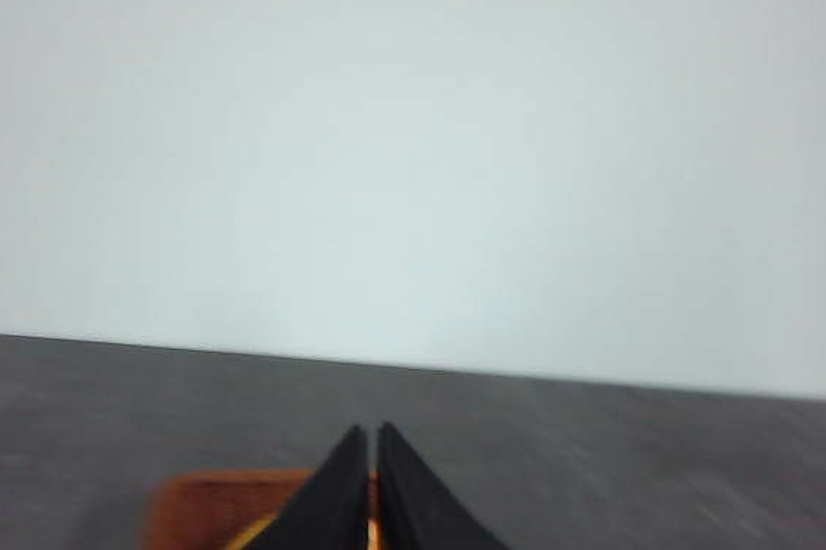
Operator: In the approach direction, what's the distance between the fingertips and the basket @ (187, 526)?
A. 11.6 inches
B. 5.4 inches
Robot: A
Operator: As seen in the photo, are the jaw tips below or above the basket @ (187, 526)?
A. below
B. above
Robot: B
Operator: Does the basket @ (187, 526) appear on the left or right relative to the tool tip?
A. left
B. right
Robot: A
